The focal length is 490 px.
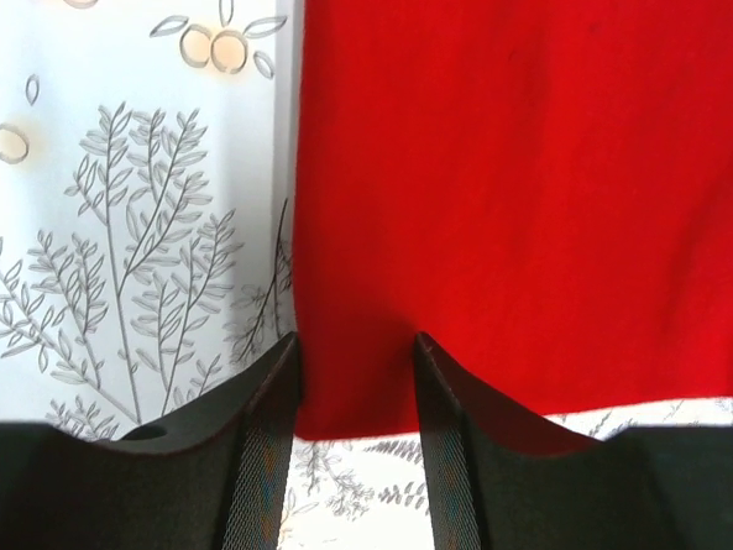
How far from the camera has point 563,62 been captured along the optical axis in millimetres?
139

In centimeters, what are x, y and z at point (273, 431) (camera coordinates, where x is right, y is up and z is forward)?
(-1.9, -3.3, 10.0)

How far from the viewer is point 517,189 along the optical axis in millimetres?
146

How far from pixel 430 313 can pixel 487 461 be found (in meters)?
0.093

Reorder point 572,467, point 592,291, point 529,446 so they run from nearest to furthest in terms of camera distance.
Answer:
point 572,467 → point 529,446 → point 592,291

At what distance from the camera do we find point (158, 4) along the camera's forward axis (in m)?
0.116

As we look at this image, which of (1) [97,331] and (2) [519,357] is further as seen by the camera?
(2) [519,357]

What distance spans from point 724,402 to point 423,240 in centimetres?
17.0

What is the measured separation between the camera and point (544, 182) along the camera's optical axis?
147 millimetres

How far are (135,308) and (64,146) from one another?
4.6cm

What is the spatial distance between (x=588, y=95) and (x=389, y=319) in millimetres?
88

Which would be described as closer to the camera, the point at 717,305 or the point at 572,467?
the point at 572,467

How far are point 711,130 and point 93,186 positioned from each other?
189 mm

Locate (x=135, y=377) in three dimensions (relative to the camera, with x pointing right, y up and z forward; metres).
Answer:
(-0.069, -0.031, 0.143)

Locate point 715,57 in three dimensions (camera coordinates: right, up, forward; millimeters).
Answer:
(108, 68, 151)

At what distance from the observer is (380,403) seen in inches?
6.11

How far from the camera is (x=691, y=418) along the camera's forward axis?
0.210 meters

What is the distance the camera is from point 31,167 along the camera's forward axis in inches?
4.72

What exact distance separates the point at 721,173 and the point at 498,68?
0.092 m

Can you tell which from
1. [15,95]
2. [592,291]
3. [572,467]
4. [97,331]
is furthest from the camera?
[592,291]

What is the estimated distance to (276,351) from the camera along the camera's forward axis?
124 millimetres

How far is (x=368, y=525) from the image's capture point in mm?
183
